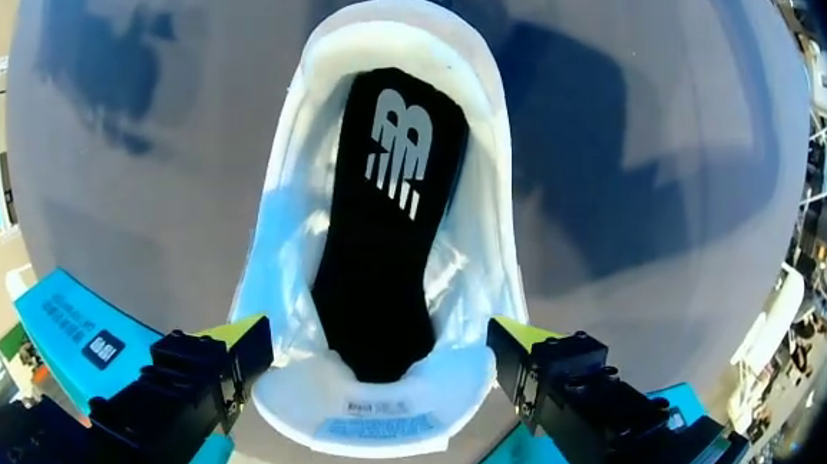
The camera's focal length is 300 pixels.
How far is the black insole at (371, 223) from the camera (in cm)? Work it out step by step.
Physical size ≈ 5.4 cm
Opposite edges: (330, 217), (436, 234)
Size in pixels = sqrt((436 - 330)^2 + (234 - 217)^2) = 107 px
Distance from the camera = focal length * physical size / size in pixels = 300 * 5.4 / 107 = 15.1 cm
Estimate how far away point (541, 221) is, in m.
0.185
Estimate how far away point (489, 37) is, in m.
0.152
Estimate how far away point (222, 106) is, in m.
0.184
